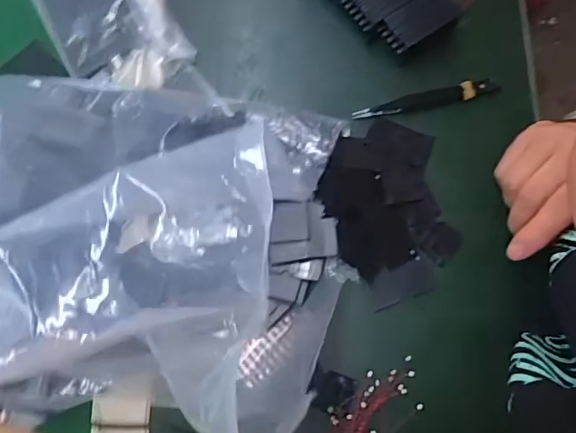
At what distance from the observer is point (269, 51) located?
1.312 feet

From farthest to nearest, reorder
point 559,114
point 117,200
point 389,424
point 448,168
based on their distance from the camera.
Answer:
point 559,114 → point 448,168 → point 389,424 → point 117,200

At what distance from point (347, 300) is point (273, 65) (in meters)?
0.199

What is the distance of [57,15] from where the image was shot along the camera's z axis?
399 mm

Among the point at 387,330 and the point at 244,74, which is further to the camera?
the point at 244,74

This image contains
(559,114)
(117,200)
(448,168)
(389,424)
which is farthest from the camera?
(559,114)

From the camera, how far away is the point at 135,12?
1.289 feet

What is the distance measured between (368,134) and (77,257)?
25.7 centimetres

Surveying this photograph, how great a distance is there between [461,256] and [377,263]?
0.211ft

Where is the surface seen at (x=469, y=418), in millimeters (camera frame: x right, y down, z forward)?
(119, 132, 315)

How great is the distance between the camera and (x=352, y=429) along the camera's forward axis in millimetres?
331

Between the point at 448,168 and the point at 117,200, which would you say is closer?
the point at 117,200

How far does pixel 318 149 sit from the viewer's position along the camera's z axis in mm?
353

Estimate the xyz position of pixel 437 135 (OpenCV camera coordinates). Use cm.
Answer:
(12.0, -6.5, 38.7)

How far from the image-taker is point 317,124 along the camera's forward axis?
363mm

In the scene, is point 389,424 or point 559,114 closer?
point 389,424

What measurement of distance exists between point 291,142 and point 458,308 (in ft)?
0.564

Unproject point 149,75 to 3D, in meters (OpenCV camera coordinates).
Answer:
(-0.112, -0.114, 0.391)

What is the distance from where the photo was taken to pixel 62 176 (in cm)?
35.6

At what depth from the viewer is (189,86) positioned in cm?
38.8

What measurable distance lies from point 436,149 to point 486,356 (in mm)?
154

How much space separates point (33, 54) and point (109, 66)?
3.41 inches

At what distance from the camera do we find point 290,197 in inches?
13.72
